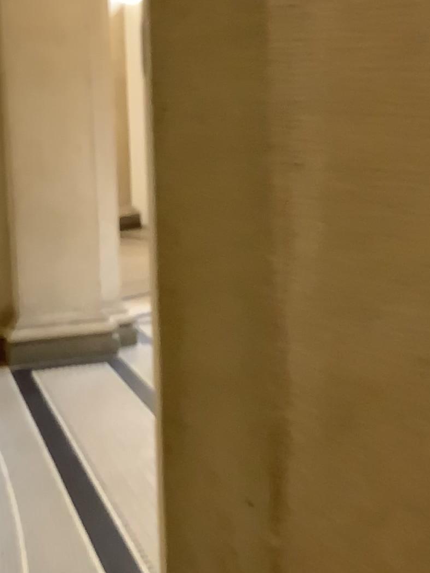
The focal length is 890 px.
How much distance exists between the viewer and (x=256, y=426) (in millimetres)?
1209

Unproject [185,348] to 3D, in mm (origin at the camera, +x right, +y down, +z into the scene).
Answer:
(-40, 85, 1221)

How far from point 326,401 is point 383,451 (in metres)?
0.08

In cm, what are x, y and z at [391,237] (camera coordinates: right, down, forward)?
(18, -5, 94)

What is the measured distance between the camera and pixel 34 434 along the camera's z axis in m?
4.16

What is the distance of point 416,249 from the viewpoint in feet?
3.07

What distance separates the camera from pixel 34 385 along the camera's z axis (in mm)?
4887

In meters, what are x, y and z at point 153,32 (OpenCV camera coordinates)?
(-0.08, -0.35, 1.21)

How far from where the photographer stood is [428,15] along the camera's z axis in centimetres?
89

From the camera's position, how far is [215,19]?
1.12 metres

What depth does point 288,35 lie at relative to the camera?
3.01 feet

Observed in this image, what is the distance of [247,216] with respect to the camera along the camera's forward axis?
1.16 meters

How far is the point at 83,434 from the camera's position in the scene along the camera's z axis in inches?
164

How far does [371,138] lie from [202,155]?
298mm
